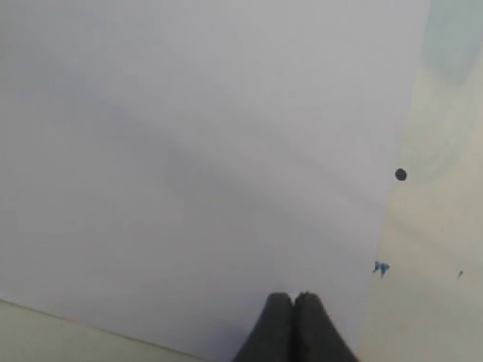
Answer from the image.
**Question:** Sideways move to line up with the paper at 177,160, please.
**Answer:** 1.3 in to the left

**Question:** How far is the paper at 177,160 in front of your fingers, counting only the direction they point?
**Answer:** about 0.9 in

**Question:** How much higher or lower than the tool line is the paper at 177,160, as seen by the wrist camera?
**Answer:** 1.5 in up

